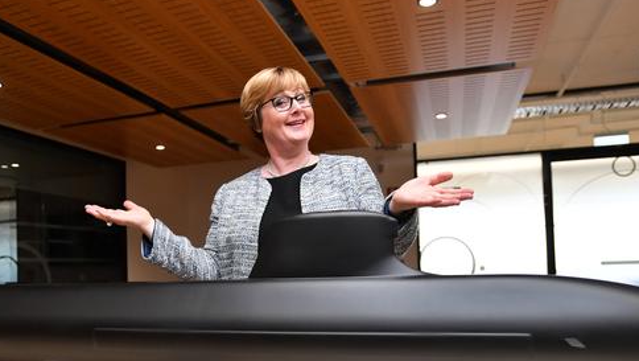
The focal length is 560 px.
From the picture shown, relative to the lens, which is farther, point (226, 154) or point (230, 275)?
point (226, 154)

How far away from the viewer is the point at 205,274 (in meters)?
1.12

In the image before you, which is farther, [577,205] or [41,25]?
[577,205]

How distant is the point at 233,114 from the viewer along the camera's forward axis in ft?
14.1

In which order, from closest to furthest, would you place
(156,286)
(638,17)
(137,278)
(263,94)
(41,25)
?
(156,286)
(263,94)
(41,25)
(638,17)
(137,278)

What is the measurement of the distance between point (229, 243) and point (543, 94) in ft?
18.3

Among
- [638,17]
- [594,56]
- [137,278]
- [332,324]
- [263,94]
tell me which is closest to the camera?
[332,324]

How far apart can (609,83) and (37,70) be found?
5.34m

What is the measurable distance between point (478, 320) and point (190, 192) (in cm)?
640

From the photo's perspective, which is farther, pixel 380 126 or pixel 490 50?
pixel 380 126

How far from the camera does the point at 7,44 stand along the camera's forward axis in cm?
292

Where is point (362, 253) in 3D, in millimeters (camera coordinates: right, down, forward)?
(54, 91, 689)

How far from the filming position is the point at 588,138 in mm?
6025

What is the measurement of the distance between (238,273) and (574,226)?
18.5ft

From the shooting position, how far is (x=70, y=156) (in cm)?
522

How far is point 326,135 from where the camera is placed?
16.9 feet

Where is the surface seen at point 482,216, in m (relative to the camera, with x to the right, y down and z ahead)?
(1.86, 0.41, 6.27)

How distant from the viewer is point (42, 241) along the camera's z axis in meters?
4.75

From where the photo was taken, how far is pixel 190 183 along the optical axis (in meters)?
6.79

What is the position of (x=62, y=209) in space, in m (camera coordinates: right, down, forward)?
(-2.28, 0.26, 4.99)

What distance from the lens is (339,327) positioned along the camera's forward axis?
638mm

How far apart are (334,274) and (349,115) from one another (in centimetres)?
396

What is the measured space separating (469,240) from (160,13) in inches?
184
